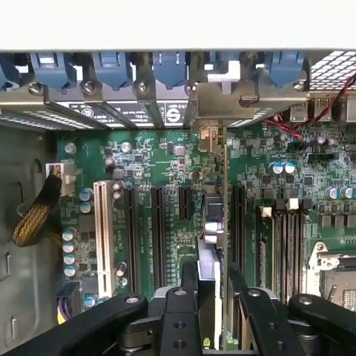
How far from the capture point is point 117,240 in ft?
0.744

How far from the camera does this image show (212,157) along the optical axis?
8.81 inches

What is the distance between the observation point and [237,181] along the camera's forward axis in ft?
0.739

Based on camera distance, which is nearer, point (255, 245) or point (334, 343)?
point (334, 343)

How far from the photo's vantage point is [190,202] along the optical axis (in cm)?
22.2

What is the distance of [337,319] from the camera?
8.7 cm

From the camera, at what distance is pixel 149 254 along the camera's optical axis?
22.8cm

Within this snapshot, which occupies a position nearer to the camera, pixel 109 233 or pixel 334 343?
pixel 334 343

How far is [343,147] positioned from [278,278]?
0.380ft

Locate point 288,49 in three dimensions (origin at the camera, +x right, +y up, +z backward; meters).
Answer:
(0.028, 0.032, -0.072)

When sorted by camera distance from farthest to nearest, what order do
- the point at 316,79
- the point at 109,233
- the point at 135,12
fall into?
1. the point at 109,233
2. the point at 316,79
3. the point at 135,12

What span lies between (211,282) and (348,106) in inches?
6.09

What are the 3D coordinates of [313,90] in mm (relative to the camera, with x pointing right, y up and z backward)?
(87, 56, -184)

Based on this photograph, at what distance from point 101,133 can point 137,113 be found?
8.0cm

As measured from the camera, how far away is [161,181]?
225 millimetres

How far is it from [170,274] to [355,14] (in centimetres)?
20.3

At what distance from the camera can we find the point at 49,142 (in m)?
0.223
